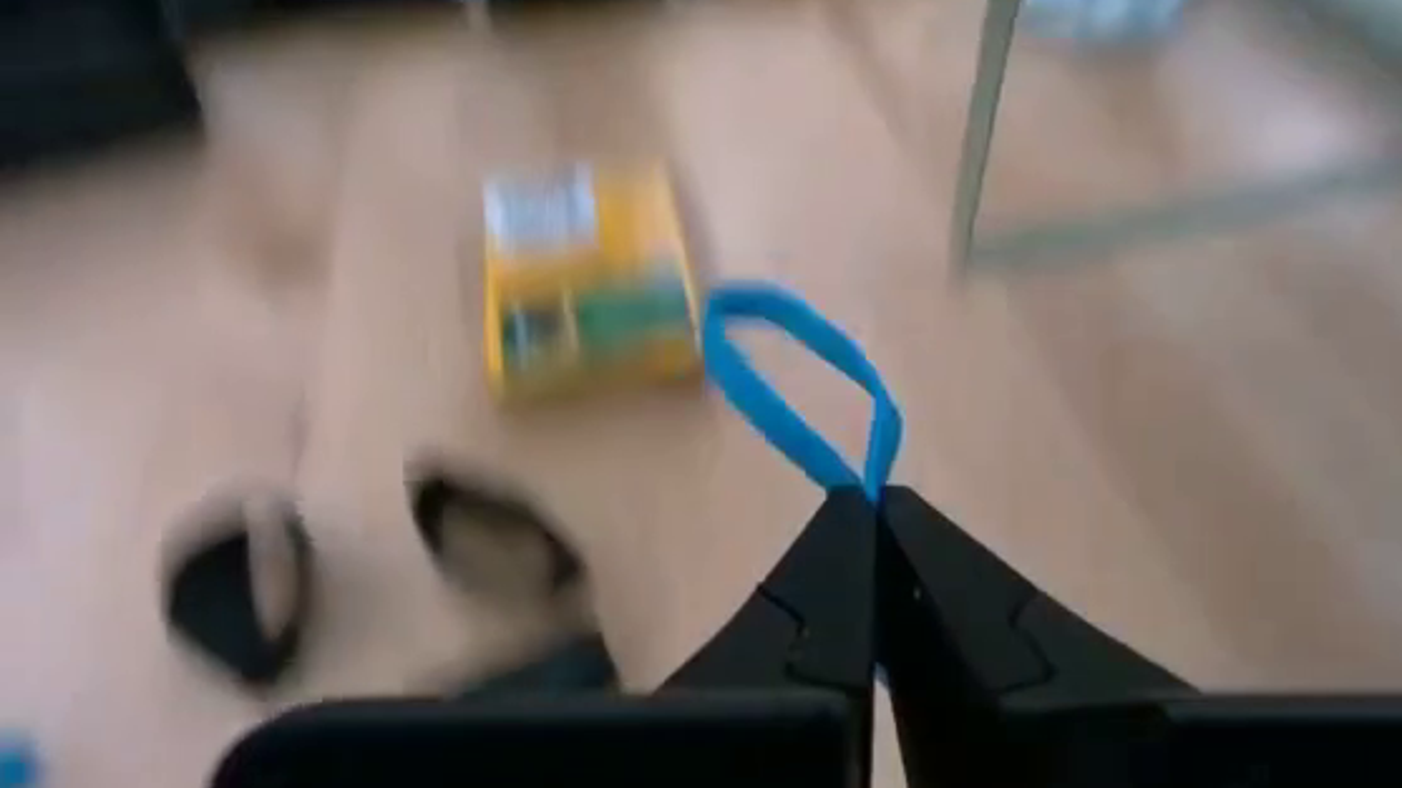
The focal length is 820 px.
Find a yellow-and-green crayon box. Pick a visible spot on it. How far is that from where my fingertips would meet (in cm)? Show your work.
Where the fingertips would meet: at (881, 525), depth ≈ 10.9 cm
Yellow-and-green crayon box: at (590, 275), depth ≈ 29.0 cm
Ahead = object depth − fingertip depth = 29.0 − 10.9 = 18.1 cm
Right of the fingertips ≈ -8.6 cm
Down from the fingertips ≈ -5.8 cm
Straight-line distance = √(ahead² + right² + down²) = √(18.1² + (-8.6)² + (-5.8)²) = 20.9 cm
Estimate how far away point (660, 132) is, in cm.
36.9
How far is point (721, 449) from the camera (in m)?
0.254
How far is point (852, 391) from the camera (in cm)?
26.8
